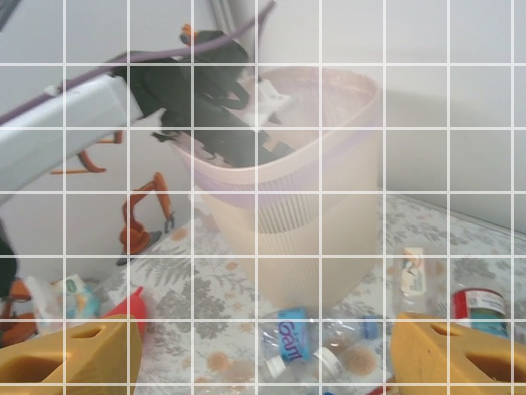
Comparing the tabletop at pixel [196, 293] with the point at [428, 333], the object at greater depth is the tabletop at pixel [196, 293].
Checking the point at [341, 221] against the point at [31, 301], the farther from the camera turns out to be the point at [31, 301].
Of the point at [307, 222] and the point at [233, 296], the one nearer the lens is the point at [307, 222].
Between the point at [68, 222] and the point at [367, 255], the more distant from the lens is the point at [68, 222].
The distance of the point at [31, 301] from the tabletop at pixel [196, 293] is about 0.357 m.
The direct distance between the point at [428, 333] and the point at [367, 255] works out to 0.512 m.
